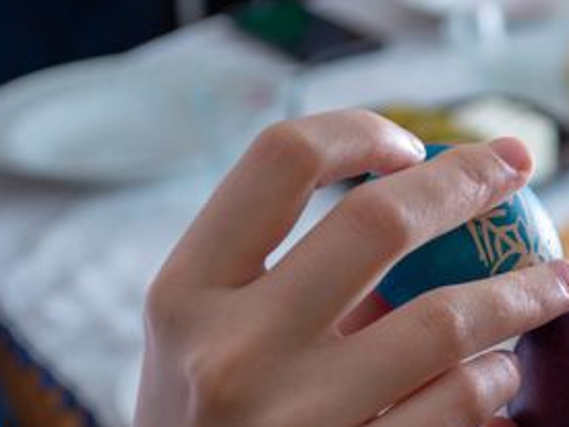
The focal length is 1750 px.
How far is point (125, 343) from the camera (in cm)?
110.4
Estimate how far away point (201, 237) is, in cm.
77.2
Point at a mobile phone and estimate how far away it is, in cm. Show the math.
Pixel: (298, 30)
Edges: (228, 11), (379, 48)
Size in the image = √((379 - 228)² + (48 - 11)²) = 155 px
Actual size ≈ 13.0 cm
Distance from the camera = focal length · actual size / size in the image = 1750 · 13.0 / 155 = 146.8 cm
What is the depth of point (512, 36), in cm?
149.4
